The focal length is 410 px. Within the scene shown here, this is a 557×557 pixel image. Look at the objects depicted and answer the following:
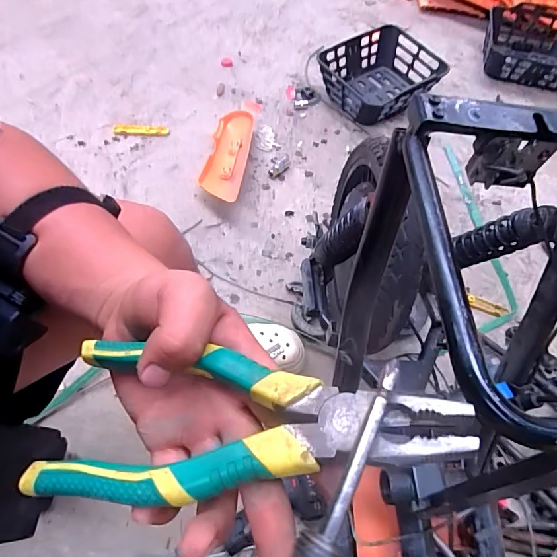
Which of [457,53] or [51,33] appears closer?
[51,33]

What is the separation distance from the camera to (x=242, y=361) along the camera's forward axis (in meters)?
0.202

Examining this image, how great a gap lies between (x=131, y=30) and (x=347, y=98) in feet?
2.302

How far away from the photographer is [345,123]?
1170mm

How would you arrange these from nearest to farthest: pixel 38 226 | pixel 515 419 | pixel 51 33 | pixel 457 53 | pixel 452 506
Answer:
pixel 515 419
pixel 38 226
pixel 452 506
pixel 51 33
pixel 457 53

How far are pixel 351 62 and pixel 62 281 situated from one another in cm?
121.8

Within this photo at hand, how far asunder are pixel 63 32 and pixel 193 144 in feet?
2.068

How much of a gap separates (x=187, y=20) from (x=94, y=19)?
0.978ft

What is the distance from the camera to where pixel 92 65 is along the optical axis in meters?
1.191

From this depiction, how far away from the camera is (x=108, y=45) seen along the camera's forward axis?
123.7 cm

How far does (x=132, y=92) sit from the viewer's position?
1151 mm

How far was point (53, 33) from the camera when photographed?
1.268m

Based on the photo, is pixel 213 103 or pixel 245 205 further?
pixel 213 103

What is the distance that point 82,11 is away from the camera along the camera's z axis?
1.329 metres

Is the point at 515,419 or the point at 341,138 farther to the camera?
the point at 341,138

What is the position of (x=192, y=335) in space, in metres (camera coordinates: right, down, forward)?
(-0.039, 0.026, 0.189)

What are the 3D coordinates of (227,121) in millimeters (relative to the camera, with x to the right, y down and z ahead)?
(-133, -411, 1078)

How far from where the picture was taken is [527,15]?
53.48 inches

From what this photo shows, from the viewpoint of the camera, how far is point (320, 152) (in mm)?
1104

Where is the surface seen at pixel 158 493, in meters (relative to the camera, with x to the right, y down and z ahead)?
(-0.050, 0.091, 0.177)

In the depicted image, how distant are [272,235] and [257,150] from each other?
0.900ft

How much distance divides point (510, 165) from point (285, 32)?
4.046 feet

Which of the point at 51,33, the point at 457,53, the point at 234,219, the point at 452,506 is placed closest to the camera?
the point at 452,506
